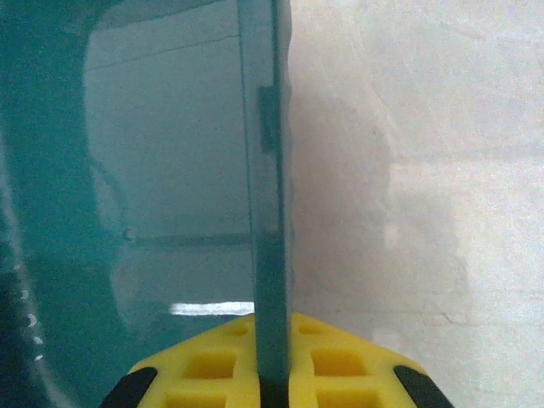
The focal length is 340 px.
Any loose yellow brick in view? No.
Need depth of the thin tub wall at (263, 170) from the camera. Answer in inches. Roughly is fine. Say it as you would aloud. Two inches.
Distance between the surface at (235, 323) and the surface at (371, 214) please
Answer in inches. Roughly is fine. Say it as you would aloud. Four inches.
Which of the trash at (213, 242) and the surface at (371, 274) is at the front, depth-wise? Not in this picture.
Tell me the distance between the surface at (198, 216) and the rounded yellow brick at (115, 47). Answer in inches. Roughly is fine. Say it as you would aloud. Not visible.
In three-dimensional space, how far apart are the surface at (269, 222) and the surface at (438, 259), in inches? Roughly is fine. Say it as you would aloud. Five inches.
